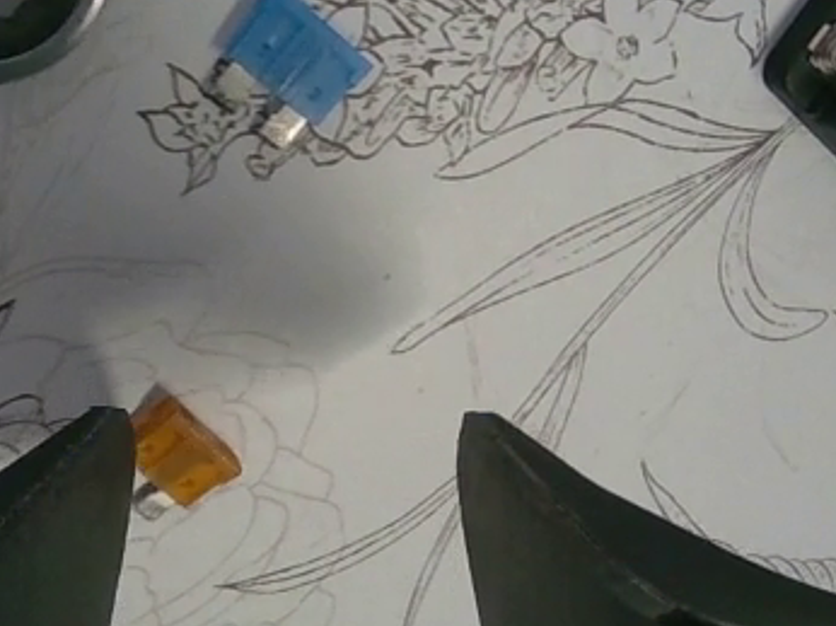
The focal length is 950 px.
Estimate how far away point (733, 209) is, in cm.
18.2
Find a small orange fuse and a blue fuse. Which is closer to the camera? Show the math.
Small orange fuse: at (184, 458), depth: about 16.0 cm
Blue fuse: at (286, 56), depth: about 13.6 cm
Depths: 13.6 < 16.0
Closer to the camera: blue fuse
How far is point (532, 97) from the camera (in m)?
0.156
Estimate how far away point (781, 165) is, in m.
0.182
